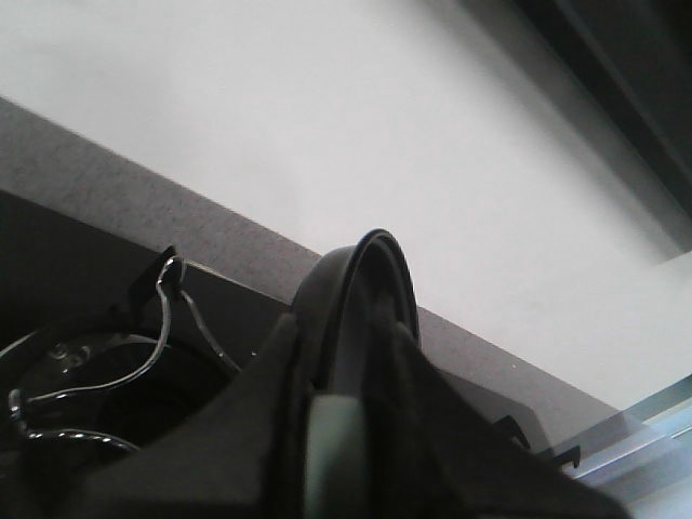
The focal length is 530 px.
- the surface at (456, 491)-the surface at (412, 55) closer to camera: the surface at (456, 491)
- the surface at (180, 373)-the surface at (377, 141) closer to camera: the surface at (180, 373)
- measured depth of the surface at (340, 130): 48cm
